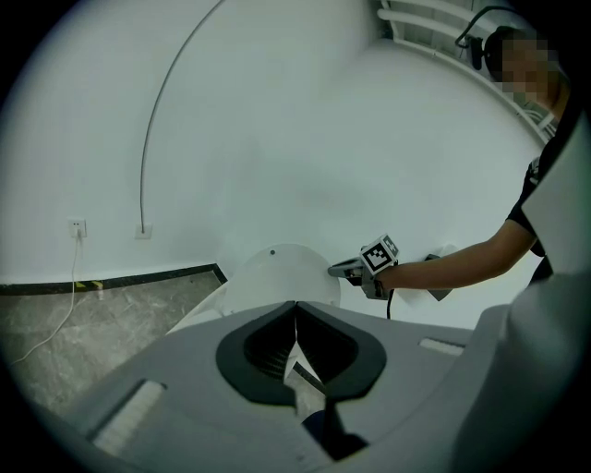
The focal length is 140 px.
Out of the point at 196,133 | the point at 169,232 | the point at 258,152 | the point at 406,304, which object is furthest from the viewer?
the point at 258,152

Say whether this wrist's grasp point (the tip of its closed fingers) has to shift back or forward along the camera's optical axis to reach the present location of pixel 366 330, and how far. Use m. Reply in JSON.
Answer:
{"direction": "back", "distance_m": 0.054}

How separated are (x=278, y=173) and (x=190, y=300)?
1052 millimetres

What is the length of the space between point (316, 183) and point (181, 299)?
1146mm

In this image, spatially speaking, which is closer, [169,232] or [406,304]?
[406,304]

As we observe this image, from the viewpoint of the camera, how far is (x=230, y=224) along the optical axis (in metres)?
1.005

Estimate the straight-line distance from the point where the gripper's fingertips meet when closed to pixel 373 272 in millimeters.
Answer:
266

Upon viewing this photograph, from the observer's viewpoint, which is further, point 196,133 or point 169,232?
point 169,232

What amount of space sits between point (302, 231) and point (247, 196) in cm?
48.3

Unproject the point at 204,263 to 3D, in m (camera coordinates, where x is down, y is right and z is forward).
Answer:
(0.235, -0.763, 1.029)

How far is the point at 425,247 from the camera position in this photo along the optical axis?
50.6 centimetres

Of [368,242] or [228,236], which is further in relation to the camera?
[228,236]

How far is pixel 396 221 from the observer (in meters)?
0.565

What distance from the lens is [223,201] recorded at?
2.740 ft

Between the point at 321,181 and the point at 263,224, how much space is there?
1.459 feet

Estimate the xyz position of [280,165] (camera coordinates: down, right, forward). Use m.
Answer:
(-0.435, -0.098, 0.808)

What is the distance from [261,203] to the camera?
0.879 m

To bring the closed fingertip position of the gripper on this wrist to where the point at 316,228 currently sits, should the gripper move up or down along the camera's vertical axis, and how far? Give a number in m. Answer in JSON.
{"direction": "up", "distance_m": 0.091}

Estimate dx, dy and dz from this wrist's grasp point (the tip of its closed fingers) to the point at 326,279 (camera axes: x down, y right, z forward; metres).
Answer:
(0.081, 0.085, 0.301)

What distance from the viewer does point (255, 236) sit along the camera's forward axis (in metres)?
0.914

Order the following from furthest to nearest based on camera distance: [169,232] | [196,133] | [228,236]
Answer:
1. [228,236]
2. [169,232]
3. [196,133]

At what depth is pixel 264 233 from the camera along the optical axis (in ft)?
2.892

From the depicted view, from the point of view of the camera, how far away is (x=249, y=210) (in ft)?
3.036

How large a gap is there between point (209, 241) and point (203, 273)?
0.339 meters

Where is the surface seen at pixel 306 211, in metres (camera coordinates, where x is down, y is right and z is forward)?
(-0.135, 0.055, 0.754)

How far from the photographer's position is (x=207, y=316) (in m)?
0.408

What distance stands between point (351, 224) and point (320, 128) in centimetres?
57.5
